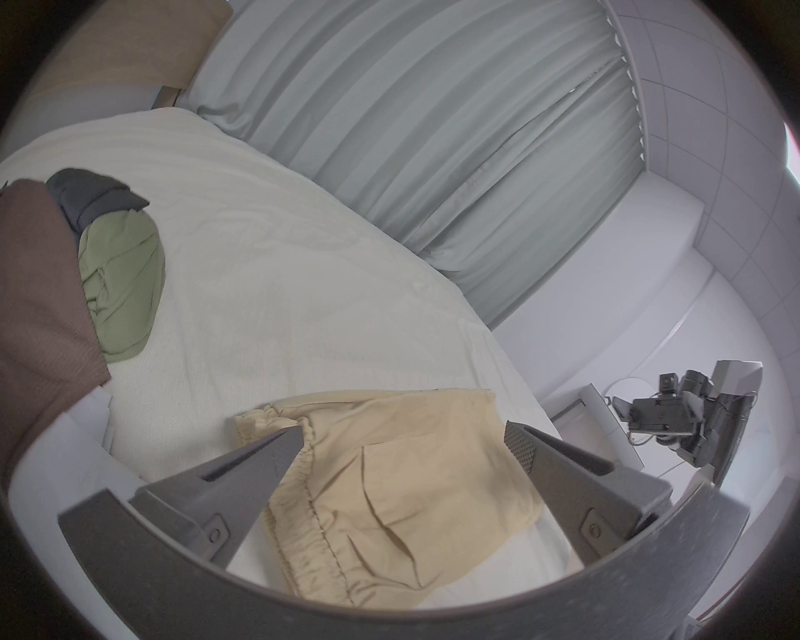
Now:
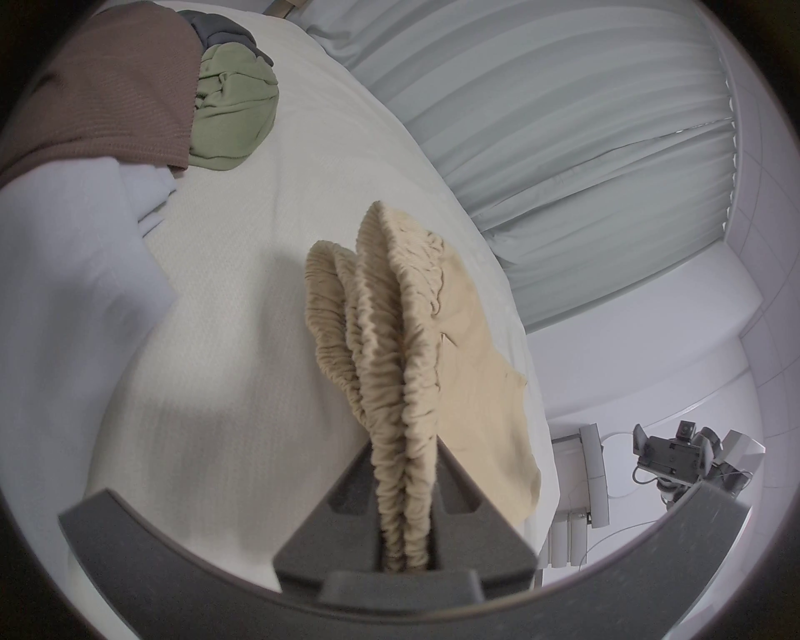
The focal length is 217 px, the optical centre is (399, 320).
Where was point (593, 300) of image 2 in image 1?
[543, 274]
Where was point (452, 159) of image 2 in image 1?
[367, 197]
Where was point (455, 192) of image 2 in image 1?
[380, 226]
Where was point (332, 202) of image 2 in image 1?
[238, 332]
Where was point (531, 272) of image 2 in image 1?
[477, 272]
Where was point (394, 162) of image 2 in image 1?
[301, 236]
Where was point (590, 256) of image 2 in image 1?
[525, 238]
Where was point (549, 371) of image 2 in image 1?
[528, 353]
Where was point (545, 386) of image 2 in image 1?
[529, 369]
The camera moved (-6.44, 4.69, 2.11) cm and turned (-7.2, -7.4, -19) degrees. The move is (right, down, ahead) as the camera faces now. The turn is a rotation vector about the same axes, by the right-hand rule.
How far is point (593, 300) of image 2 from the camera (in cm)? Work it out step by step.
Same point in image 1: (543, 274)
Lens distortion: too large to triangulate
Depth: about 159.0 cm
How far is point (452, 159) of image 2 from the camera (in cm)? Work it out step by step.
Same point in image 1: (367, 197)
Lens distortion: too large to triangulate
Depth: about 90.6 cm
